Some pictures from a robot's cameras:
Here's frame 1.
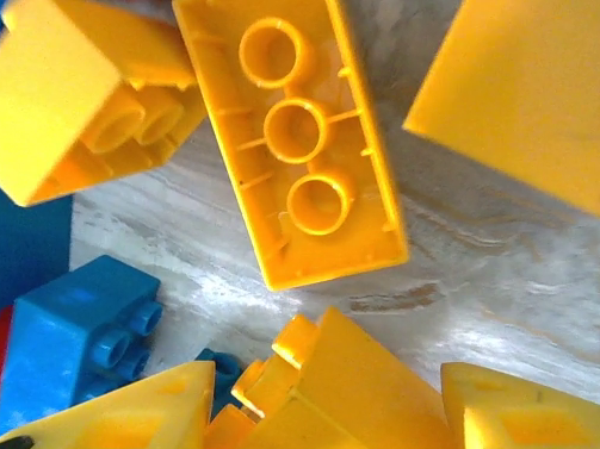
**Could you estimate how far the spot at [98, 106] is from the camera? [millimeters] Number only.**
76

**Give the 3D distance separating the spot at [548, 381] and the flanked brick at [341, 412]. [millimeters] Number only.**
66

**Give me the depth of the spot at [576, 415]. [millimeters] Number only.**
69

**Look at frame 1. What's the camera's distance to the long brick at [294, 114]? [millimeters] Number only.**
98

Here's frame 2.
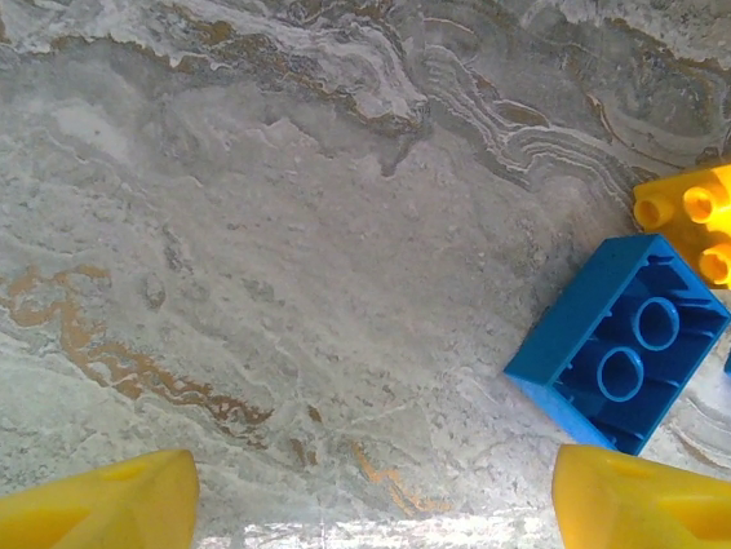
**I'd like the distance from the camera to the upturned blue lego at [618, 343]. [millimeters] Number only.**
124

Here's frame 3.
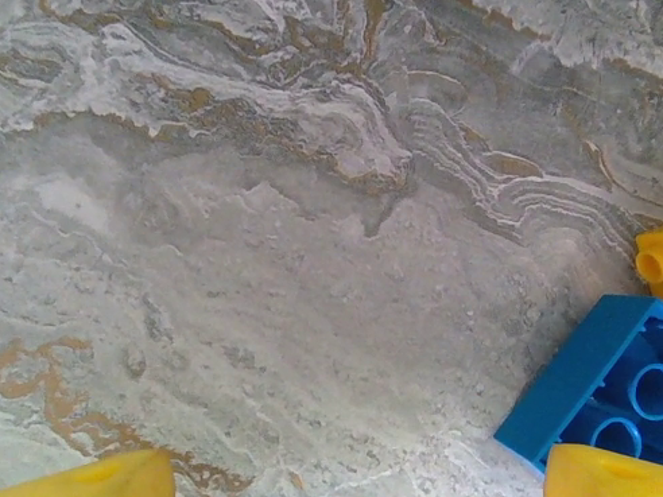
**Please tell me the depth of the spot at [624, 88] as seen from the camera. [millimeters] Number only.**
145

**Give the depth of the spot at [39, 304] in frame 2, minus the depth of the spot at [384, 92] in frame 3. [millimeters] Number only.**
-25

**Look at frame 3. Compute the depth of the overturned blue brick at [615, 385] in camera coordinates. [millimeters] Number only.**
120

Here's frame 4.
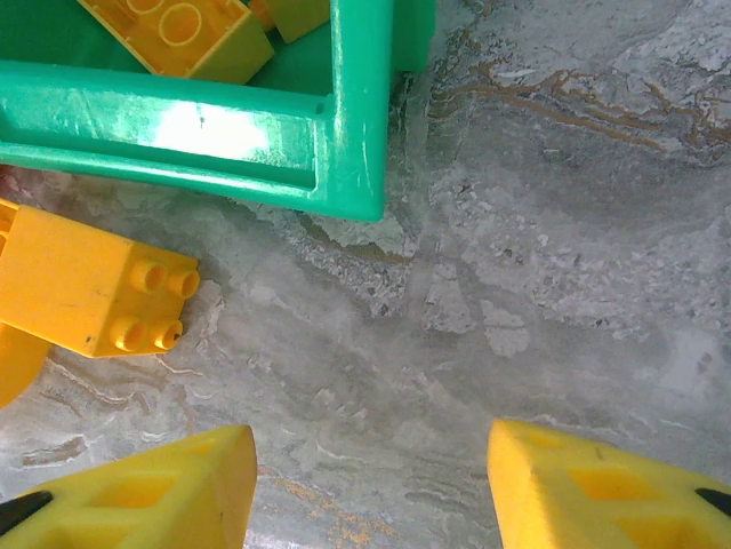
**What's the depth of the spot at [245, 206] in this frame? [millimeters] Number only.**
143

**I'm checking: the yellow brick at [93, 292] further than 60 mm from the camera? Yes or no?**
yes

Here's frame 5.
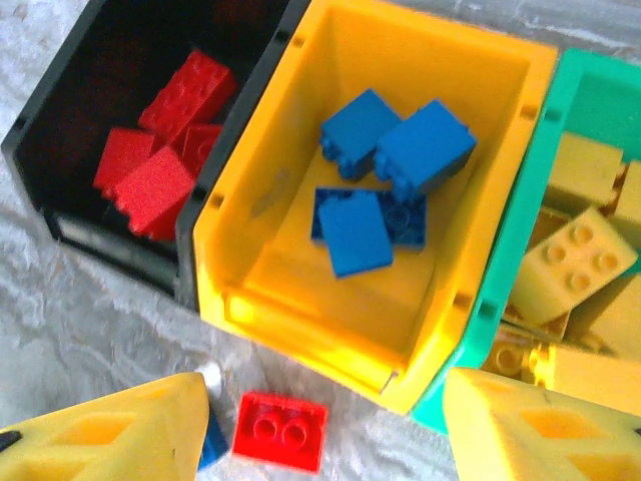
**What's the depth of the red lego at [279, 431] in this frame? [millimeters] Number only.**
207

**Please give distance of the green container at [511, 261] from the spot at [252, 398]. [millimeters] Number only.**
149

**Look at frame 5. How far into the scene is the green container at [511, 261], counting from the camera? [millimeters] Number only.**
155

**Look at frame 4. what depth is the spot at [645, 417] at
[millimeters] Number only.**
114

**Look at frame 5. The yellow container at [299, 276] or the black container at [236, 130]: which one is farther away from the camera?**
yellow container

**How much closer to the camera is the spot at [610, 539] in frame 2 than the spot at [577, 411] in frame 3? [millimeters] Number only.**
41

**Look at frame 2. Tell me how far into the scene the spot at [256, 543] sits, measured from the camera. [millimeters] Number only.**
120

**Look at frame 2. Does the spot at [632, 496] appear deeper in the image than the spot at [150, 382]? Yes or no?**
no

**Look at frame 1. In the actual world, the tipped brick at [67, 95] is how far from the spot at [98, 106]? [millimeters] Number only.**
6

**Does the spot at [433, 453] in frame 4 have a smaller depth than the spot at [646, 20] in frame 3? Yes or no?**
yes

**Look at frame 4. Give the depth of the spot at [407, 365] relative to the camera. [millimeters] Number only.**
128

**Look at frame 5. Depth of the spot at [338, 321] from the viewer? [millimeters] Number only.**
232

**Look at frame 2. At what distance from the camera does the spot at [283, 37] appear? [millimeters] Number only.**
123

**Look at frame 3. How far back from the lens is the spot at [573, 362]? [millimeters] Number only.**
125

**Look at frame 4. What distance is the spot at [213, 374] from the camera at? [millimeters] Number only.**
138

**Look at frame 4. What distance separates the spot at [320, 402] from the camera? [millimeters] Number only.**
131

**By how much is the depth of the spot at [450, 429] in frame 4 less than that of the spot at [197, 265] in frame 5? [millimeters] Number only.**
64

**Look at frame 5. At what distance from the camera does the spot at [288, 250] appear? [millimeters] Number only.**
245

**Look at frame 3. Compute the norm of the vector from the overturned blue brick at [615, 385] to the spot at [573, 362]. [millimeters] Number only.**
10

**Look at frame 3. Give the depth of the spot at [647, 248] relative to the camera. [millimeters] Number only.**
136

